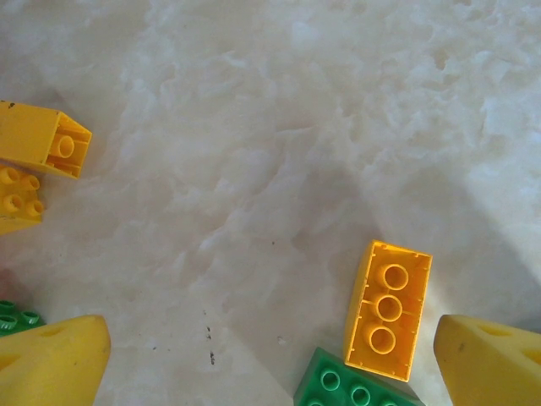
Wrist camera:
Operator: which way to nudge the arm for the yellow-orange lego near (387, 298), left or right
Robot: right
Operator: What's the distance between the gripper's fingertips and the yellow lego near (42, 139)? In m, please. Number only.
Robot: 0.167
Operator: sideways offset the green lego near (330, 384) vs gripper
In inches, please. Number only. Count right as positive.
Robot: 1.1
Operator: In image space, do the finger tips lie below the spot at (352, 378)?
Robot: no
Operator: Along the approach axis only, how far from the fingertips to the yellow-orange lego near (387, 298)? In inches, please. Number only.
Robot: 2.6
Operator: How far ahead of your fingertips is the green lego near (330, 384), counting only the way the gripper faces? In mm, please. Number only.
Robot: 39
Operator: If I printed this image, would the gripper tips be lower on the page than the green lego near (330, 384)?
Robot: no
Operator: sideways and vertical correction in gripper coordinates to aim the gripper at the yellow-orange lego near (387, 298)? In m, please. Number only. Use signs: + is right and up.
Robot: [0.060, -0.045]
